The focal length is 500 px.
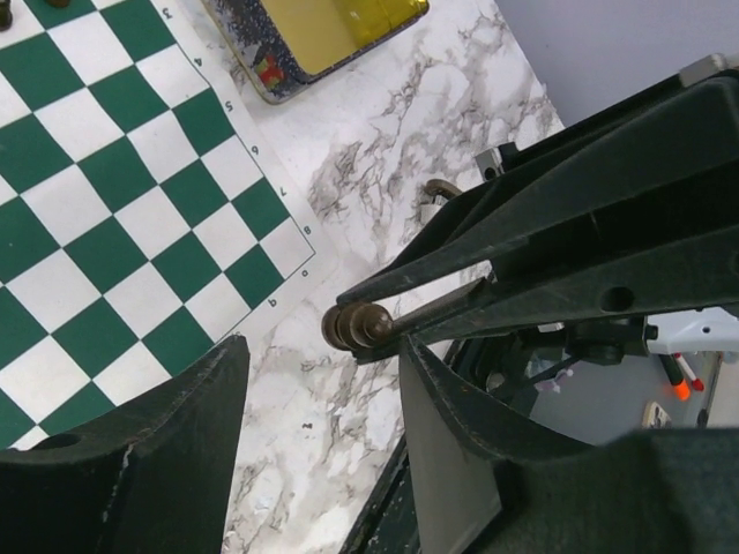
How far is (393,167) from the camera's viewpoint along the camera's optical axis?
0.476 metres

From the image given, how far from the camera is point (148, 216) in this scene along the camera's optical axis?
0.328 m

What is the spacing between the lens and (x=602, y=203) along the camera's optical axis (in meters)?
0.148

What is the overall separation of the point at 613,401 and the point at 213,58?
0.647m

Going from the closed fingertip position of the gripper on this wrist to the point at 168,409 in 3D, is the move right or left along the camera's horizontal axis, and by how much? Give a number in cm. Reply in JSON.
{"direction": "left", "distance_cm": 2.2}

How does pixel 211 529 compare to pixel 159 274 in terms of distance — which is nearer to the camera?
pixel 211 529

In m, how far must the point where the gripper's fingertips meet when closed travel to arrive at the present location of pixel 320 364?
0.267

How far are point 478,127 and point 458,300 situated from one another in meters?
0.447

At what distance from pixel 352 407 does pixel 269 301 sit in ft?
0.397

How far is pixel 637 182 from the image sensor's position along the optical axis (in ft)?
0.471

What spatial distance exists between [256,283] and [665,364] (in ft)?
2.261

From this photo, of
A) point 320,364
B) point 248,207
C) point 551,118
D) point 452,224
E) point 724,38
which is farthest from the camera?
point 551,118

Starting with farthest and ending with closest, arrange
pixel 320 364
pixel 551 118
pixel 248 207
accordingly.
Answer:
pixel 551 118 > pixel 320 364 > pixel 248 207

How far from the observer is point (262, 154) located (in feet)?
1.269

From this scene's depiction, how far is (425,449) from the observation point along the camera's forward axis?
10.2 centimetres

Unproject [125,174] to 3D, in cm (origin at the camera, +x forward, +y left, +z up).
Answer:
(32.0, 16.0, 6.7)

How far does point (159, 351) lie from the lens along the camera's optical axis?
327 millimetres

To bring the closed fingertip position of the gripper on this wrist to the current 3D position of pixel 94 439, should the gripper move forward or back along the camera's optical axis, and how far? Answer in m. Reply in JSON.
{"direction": "back", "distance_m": 0.077}

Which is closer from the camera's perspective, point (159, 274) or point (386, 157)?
point (159, 274)

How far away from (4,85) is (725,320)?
54.1 cm

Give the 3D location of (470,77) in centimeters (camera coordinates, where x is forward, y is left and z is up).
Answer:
(56.0, -11.1, 22.0)

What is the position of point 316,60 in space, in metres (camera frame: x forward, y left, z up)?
(0.423, 0.045, 0.184)

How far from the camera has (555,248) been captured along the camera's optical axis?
0.548 ft

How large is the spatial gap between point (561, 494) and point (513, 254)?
128 millimetres

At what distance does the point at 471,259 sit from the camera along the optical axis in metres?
0.158

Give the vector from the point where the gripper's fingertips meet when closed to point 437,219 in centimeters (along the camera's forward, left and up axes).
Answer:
(3.7, -3.9, 4.1)
